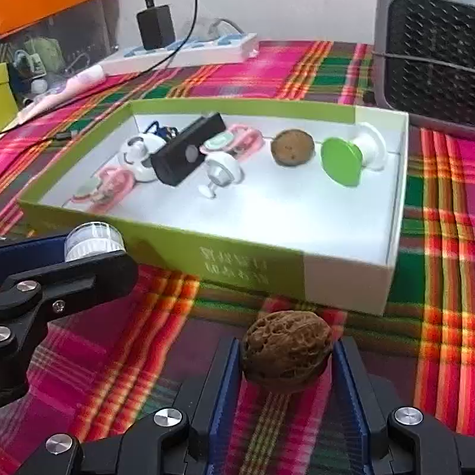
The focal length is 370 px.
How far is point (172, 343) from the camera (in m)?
0.165
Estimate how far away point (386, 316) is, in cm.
16.6
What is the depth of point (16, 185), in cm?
28.6
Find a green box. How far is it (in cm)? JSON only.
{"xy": [337, 281], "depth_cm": 15.6}
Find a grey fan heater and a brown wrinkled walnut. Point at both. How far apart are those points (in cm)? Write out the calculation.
Grey fan heater: at (446, 34), depth: about 21.3 cm
Brown wrinkled walnut: at (286, 345), depth: about 10.7 cm
Gap in the image plane: about 22.2 cm
Depth gap = 21.3 - 10.7 = 10.6 cm
Total distance = sqrt(gap in the image plane^2 + depth gap^2) = sqrt(22.2^2 + 10.6^2) = 24.6 cm
